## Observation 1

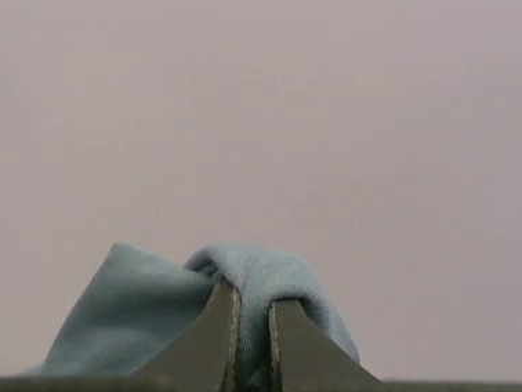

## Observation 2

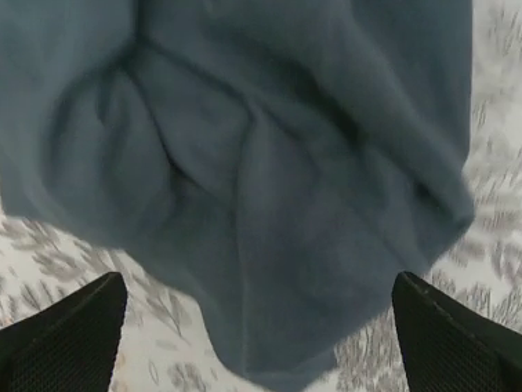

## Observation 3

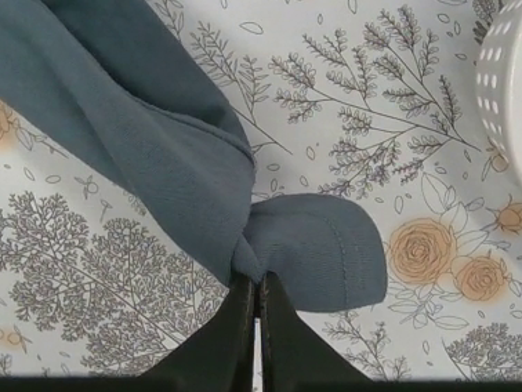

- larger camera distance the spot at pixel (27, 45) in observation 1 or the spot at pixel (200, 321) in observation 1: The spot at pixel (27, 45) in observation 1.
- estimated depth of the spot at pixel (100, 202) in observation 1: 68.4 cm.
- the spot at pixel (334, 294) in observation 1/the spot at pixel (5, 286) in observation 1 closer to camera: The spot at pixel (334, 294) in observation 1.
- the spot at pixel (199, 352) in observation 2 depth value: 27.2 cm.
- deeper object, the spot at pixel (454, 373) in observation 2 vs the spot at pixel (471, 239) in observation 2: The spot at pixel (471, 239) in observation 2.
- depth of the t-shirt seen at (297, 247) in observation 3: 17.2 cm.
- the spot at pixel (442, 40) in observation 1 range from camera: 52.4 cm.
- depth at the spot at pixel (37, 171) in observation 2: 17.9 cm.
